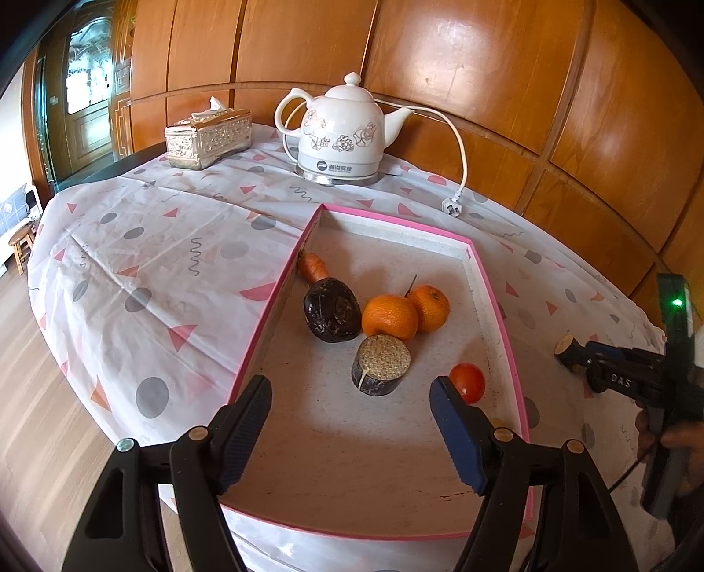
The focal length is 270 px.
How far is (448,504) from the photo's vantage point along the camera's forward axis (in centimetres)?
12.8

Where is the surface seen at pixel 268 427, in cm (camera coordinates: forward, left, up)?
(14.9, 5.0, -7.5)

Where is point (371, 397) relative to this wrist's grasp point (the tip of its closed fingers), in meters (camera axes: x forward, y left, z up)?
(0.044, -0.015, -0.027)

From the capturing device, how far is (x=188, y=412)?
0.14 metres

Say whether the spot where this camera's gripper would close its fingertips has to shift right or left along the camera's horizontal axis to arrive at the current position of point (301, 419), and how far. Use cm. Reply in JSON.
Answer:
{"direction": "left", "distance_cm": 3.0}

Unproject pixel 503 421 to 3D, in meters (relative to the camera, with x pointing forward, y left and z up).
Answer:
(0.165, -0.115, -0.086)

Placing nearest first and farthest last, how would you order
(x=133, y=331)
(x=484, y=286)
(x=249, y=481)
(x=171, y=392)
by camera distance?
(x=249, y=481), (x=171, y=392), (x=133, y=331), (x=484, y=286)

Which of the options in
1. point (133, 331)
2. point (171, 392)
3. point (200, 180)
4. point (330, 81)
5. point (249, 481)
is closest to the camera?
point (249, 481)

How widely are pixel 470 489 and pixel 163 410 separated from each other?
212 mm

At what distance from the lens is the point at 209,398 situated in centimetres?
15.4

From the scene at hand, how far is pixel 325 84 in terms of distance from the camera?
0.44 metres

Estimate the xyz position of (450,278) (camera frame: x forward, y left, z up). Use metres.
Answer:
(0.282, -0.111, 0.030)

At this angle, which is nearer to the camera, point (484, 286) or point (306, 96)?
point (484, 286)

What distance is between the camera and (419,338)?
217 mm

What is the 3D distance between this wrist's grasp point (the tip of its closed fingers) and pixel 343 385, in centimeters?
5.1

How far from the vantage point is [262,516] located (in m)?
0.09

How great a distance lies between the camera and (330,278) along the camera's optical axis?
7.78 inches

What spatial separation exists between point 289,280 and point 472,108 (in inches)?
18.10

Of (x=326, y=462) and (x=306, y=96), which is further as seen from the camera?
(x=306, y=96)

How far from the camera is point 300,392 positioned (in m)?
0.17

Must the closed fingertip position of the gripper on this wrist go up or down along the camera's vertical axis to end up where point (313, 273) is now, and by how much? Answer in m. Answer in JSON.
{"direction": "up", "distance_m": 0.062}

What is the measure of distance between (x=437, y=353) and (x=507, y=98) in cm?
47.4

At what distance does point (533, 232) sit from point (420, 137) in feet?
0.95

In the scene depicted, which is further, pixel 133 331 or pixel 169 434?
pixel 133 331

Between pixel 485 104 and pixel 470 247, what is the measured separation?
0.32m

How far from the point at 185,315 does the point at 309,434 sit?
0.14 meters

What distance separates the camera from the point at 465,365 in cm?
17.8
